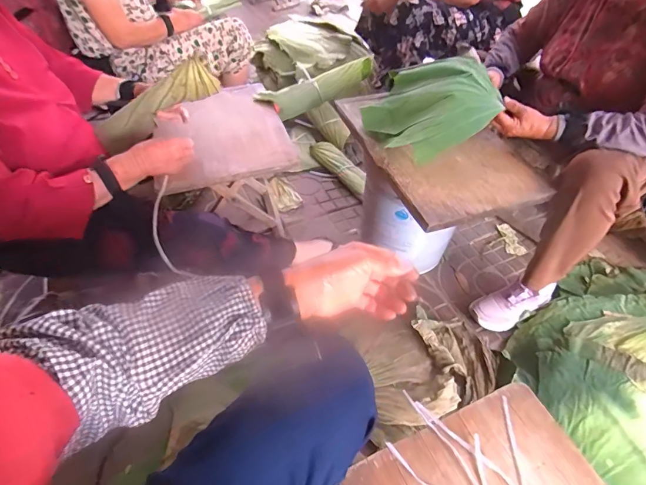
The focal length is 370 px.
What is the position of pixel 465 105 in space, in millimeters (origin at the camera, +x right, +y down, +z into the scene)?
(293, -283, 766)

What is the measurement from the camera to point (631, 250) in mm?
1142

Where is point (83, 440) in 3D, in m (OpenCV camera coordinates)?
(-0.204, 0.168, 0.317)

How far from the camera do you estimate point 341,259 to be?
39.3cm

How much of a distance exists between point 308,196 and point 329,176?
0.122 metres

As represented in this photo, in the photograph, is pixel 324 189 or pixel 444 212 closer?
pixel 444 212

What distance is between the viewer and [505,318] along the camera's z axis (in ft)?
3.165

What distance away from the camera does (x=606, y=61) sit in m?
0.772

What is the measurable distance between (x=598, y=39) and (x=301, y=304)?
873 mm

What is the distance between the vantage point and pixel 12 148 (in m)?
0.615

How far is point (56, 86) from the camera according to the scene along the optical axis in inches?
29.76

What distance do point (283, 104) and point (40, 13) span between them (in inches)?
47.42

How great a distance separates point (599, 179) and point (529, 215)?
1.990 feet

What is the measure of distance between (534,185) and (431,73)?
0.338 m

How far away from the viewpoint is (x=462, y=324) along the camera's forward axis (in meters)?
0.929

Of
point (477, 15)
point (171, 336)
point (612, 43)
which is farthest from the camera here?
point (477, 15)

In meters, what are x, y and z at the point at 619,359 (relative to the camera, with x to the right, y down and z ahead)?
(0.651, 0.256, 0.817)

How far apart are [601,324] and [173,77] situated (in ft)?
3.632

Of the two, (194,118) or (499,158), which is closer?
(499,158)

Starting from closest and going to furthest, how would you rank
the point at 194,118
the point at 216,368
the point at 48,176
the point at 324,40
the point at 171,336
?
the point at 171,336 → the point at 216,368 → the point at 48,176 → the point at 194,118 → the point at 324,40

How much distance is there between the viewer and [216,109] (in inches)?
40.92

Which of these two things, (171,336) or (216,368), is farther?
(216,368)

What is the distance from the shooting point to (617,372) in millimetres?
797
